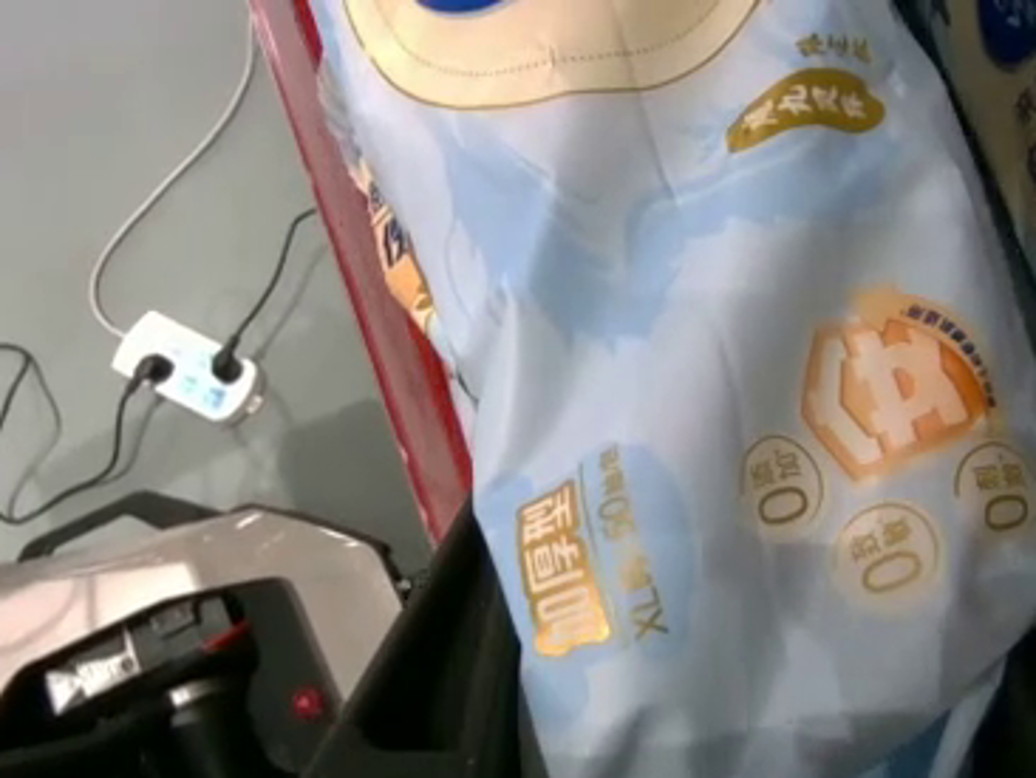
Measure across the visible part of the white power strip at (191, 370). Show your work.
Physical size ≈ 8.9 cm
Endpoints: (176, 400), (208, 337)
Size in pixels = √((208 − 176)² + (400 − 337)²) = 71 px
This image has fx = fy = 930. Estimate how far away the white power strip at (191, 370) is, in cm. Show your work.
Depth = focal length × physical size ÷ size in pixels = 930 × 8.9 ÷ 71 = 116.6 cm
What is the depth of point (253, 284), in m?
1.19
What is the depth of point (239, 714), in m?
0.91
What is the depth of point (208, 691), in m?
0.91
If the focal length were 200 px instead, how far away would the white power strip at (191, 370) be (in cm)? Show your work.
Depth = focal length × physical size ÷ size in pixels = 200 × 8.9 ÷ 71 = 25.1 cm
